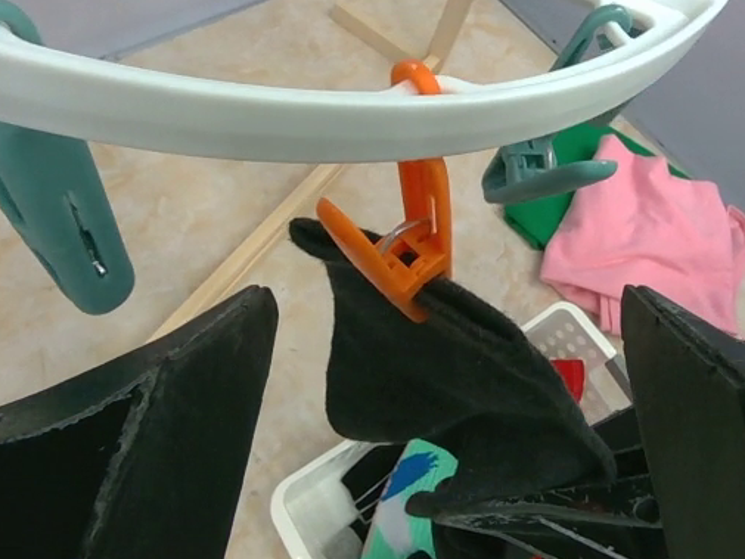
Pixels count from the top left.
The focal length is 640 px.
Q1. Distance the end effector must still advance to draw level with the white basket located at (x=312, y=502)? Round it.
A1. Approx. 6 cm.

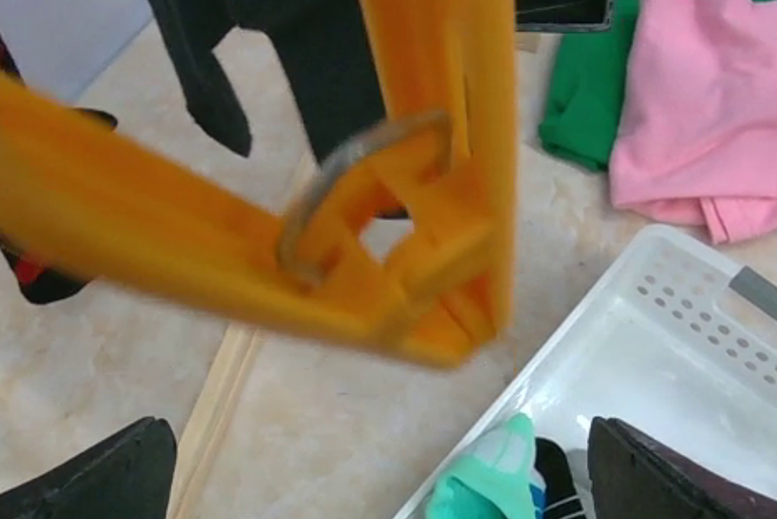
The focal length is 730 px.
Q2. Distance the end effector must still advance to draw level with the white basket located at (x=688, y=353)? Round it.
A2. Approx. 25 cm.

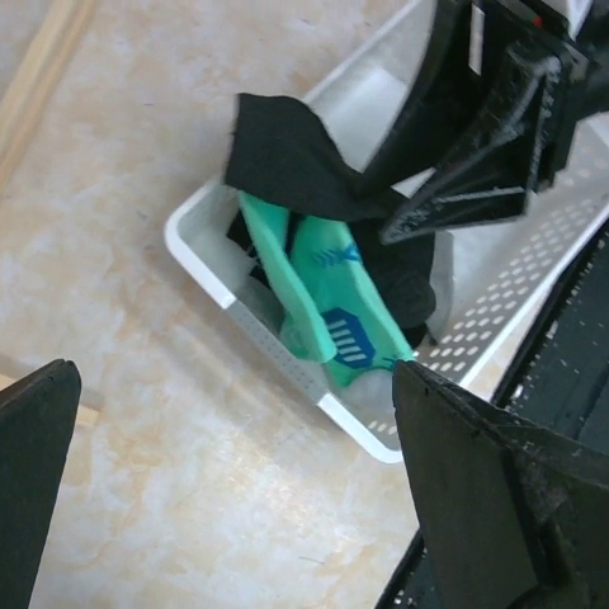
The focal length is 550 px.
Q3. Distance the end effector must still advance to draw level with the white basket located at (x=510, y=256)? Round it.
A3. Approx. 24 cm.

